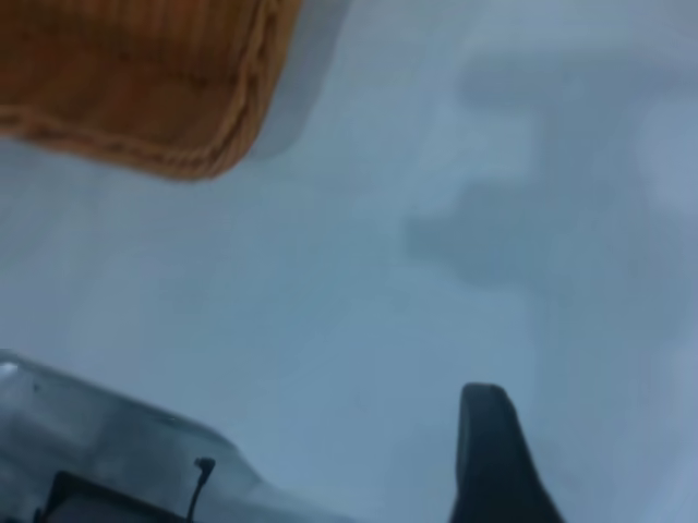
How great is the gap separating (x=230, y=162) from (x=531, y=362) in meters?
0.206

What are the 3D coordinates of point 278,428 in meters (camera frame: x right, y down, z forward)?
(-0.039, 0.098, 0.403)

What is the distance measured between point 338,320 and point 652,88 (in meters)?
0.203

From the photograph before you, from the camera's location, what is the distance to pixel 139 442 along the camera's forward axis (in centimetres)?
68.7

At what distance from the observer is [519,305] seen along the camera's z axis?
1.201 ft

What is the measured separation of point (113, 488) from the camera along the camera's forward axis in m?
0.703

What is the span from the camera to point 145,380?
40.8 cm

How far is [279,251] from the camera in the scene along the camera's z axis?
378 millimetres

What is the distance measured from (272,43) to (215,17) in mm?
92

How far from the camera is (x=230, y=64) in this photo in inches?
13.33

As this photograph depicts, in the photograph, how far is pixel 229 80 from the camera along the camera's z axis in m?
0.339

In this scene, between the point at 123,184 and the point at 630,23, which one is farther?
the point at 123,184

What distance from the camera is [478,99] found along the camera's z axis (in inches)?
13.57

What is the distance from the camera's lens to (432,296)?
0.372m

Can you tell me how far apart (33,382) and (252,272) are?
41.9 cm

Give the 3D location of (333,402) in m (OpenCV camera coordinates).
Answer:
(-0.006, 0.081, 0.394)

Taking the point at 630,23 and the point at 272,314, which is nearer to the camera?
the point at 630,23

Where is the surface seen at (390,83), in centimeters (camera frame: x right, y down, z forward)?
(2.5, -9.6, 34.8)

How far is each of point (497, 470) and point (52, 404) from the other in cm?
68.5

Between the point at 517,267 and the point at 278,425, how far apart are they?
170mm

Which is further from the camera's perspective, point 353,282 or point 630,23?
point 353,282
